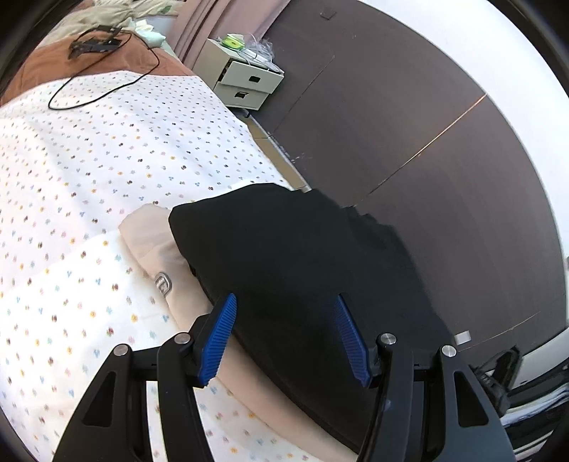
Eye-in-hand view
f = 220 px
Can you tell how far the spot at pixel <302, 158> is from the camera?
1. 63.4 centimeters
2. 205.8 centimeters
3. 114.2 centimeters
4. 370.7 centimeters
3

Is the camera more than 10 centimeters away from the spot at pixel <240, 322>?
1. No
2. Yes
2

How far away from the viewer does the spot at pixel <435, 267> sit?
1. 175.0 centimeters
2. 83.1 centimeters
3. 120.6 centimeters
2

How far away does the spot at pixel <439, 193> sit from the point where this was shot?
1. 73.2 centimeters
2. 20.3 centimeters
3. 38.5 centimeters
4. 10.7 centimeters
1

